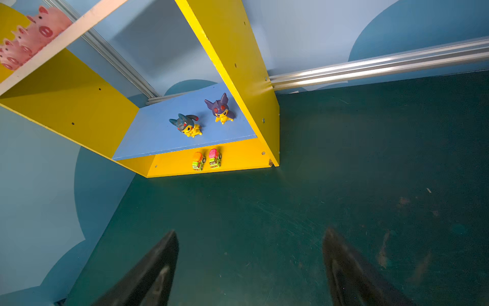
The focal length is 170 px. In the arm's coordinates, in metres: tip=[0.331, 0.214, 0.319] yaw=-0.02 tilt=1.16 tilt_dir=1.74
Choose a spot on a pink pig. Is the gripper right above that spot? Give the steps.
Pink pig: pixel (51, 21)
Spot straight below the gripper: (312, 273)
Error right in the image ≈ -0.284 m
Error up in the image ≈ 0.285 m
Image right, in the arm's axes = (cos(yaw), sin(yaw)) = (cos(-0.02), sin(-0.02)) = (1.000, -0.020)
Image up, in the arm's axes = (-sin(yaw), cos(yaw)) = (0.020, 1.000)
Move = error right × image right + error up × image up = -0.284 × (1.000, -0.020) + 0.285 × (0.020, 1.000) = (-0.278, 0.291) m
New position = tip + move = (0.331, 0.214) + (-0.278, 0.291) = (0.053, 0.505) m
Distance to move = √((-0.278)² + 0.291²) = 0.402 m
Lined up (within 0.02 m)? 0.402 ≥ 0.02, so no
